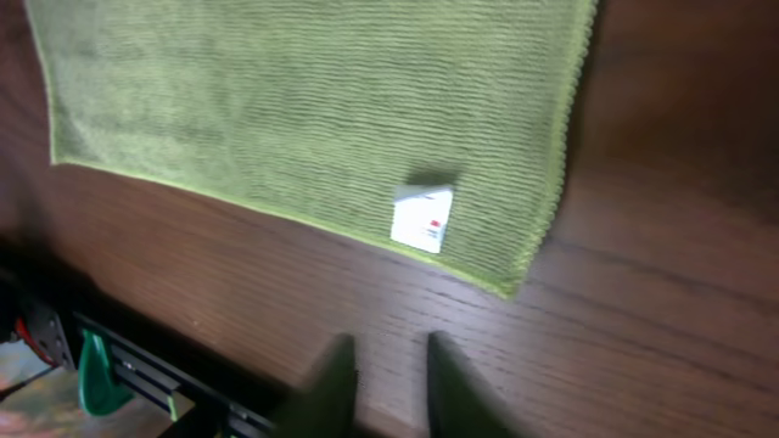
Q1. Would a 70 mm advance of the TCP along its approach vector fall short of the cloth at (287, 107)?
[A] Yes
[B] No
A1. A

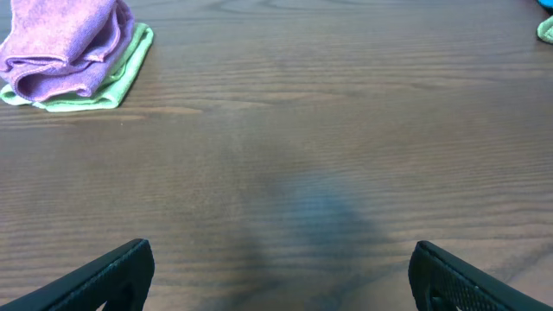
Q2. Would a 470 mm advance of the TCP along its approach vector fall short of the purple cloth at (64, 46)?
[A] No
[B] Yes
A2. A

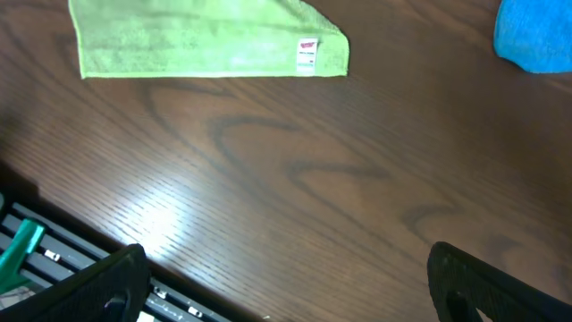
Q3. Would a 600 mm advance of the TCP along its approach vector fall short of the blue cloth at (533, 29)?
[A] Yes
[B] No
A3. B

